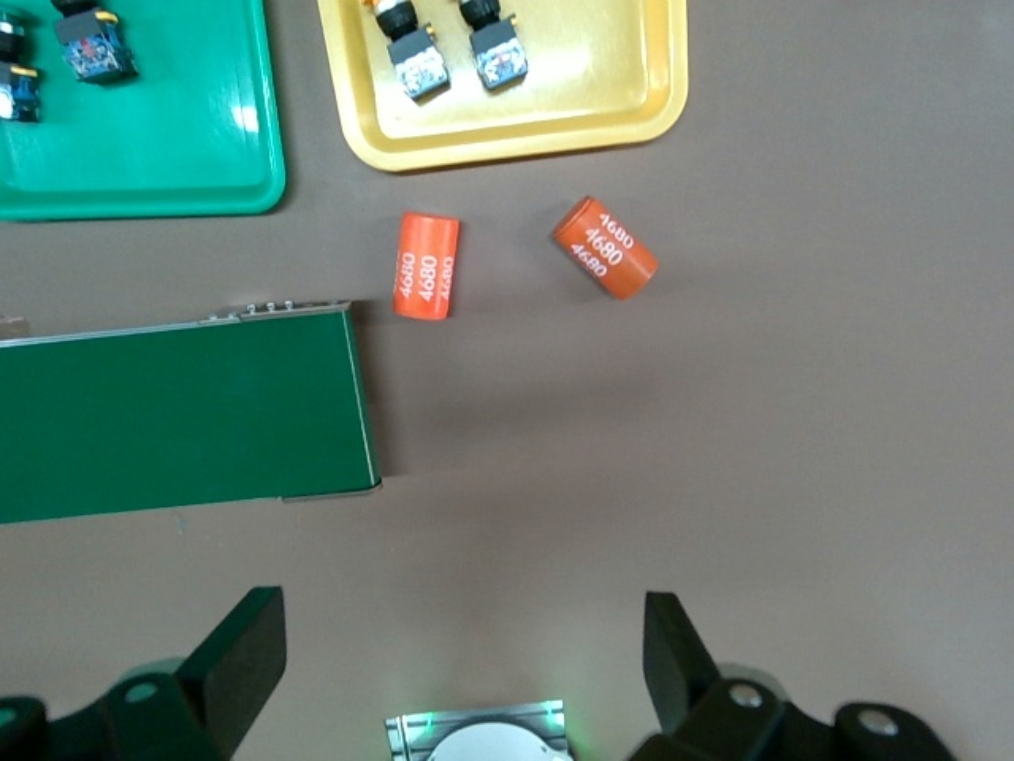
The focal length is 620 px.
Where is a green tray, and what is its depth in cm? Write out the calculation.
Location: (178, 141)
Opposite edges: (41, 110), (276, 110)
Size in pixels = 276 - 41 = 235 px
True size ≈ 18.7 cm
Distance from the camera = focal length * true size / size in pixels = 620 * 18.7 / 235 = 49.3 cm
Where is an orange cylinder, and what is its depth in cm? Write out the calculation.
Location: (590, 233)
Opposite edges: (570, 213), (643, 286)
Size in pixels = sqrt((643 - 570)^2 + (286 - 213)^2) = 103 px
True size ≈ 8.2 cm
Distance from the camera = focal length * true size / size in pixels = 620 * 8.2 / 103 = 49.4 cm
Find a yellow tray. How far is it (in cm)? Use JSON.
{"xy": [604, 83], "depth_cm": 48.3}
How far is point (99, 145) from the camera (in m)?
0.484
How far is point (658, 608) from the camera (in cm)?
13.7
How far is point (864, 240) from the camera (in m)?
0.527
